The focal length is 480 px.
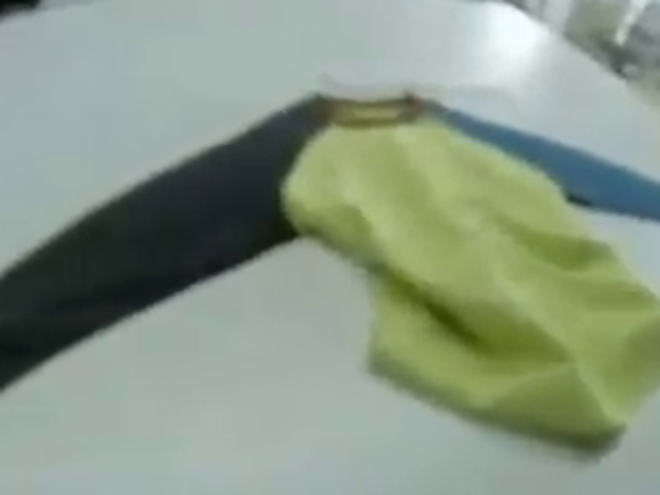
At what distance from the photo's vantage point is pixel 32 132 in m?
0.452

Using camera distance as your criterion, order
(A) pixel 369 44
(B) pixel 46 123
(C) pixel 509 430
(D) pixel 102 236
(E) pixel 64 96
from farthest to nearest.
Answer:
1. (A) pixel 369 44
2. (E) pixel 64 96
3. (B) pixel 46 123
4. (D) pixel 102 236
5. (C) pixel 509 430

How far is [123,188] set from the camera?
391 mm

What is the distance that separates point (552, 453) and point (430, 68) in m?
0.583

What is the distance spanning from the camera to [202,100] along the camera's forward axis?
0.519 metres

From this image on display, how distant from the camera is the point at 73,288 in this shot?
1.005 feet

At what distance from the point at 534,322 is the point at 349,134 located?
0.284 meters

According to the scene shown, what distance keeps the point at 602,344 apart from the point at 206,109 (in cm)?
44.6

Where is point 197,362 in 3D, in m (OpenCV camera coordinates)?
(-0.081, 0.068, 0.279)

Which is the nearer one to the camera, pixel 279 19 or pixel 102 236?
pixel 102 236

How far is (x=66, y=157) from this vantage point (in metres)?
0.421

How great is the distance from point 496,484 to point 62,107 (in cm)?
57.5

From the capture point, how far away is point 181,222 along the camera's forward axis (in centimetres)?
36.6

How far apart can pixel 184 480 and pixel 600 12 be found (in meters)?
4.132

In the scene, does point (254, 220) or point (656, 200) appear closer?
point (254, 220)

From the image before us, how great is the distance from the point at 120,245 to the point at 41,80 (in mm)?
396

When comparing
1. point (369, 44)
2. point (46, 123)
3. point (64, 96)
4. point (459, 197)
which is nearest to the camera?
point (459, 197)

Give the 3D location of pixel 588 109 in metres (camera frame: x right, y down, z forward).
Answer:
(0.421, -0.244, 0.699)

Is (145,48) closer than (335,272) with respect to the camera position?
No

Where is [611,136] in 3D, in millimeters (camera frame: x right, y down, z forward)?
(423, -185, 637)

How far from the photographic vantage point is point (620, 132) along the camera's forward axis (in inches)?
26.06

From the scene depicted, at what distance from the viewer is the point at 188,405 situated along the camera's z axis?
257 millimetres

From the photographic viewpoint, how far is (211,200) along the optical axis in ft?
1.280
